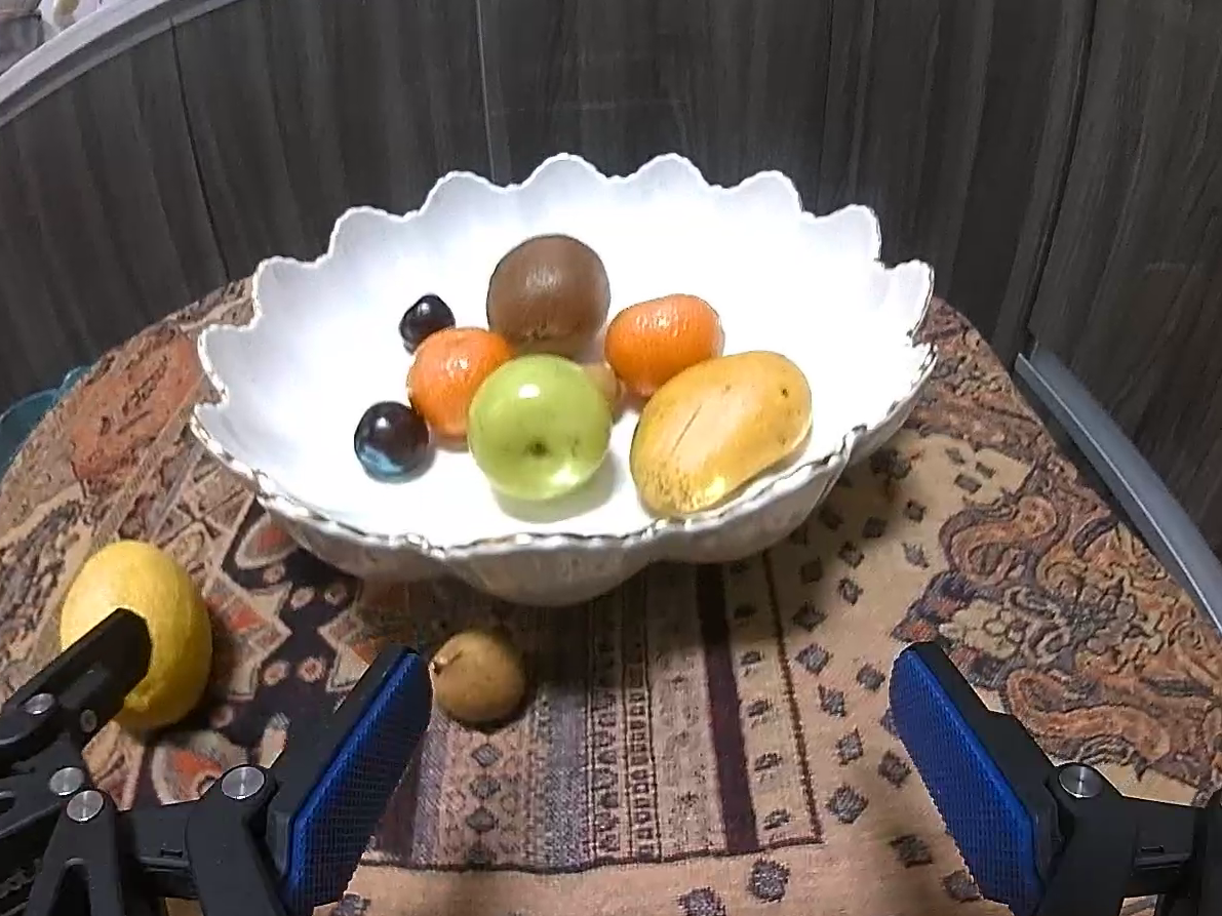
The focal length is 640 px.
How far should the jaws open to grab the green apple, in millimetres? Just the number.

46

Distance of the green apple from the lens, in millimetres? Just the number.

192

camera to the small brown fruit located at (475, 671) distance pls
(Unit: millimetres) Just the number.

153

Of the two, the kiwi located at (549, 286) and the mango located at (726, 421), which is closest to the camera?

mango

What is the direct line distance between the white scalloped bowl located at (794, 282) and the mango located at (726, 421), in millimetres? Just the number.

116

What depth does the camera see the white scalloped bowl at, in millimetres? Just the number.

279

